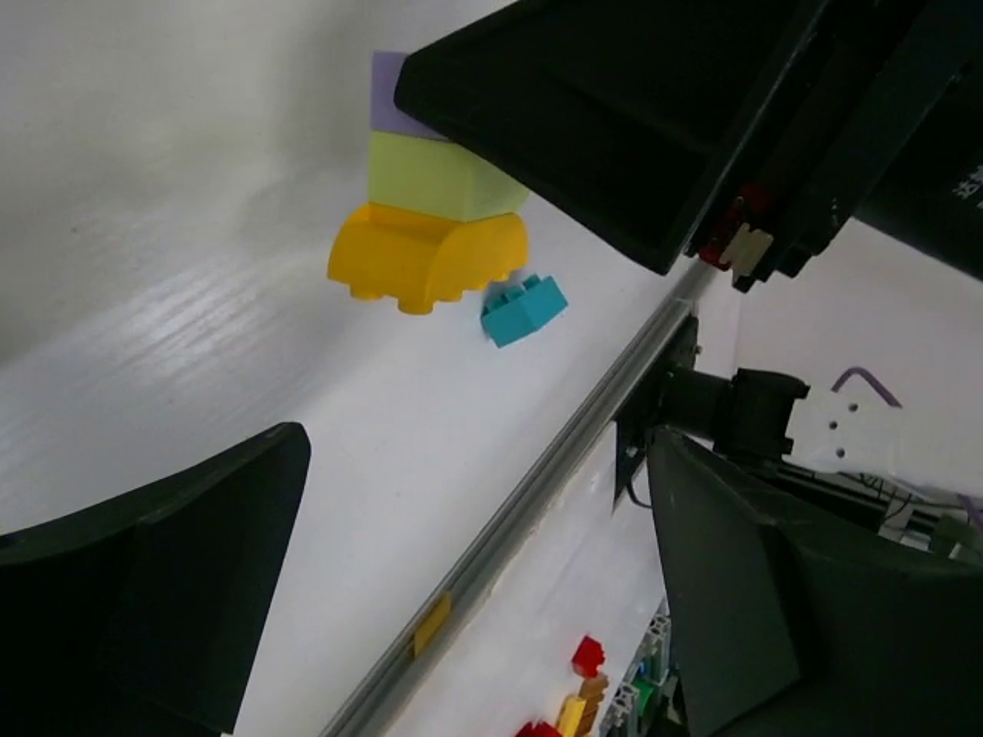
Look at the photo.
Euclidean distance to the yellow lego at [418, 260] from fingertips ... 47 mm
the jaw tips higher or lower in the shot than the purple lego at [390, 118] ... Lower
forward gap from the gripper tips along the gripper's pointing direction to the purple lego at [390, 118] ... 66 mm
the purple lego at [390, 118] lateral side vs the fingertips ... Left
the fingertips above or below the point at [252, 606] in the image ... Above
